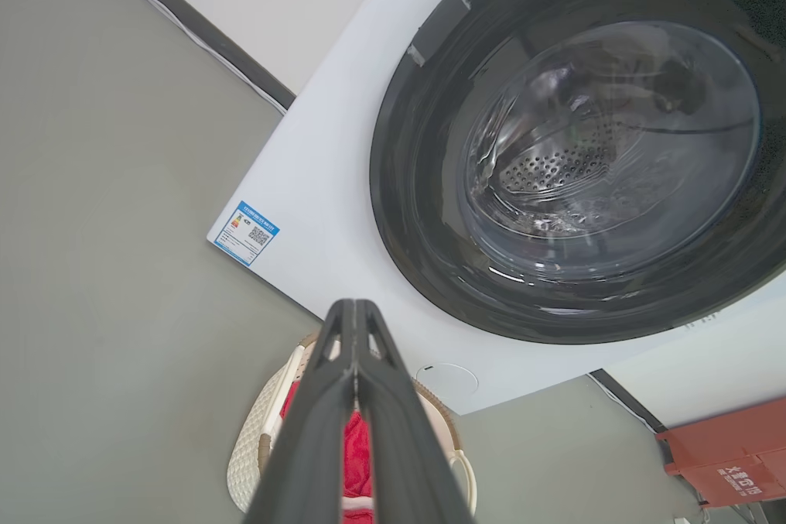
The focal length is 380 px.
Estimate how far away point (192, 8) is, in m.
0.998
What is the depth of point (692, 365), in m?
1.062
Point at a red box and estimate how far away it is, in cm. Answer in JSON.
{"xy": [757, 446], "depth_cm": 99.3}
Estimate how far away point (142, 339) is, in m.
0.517
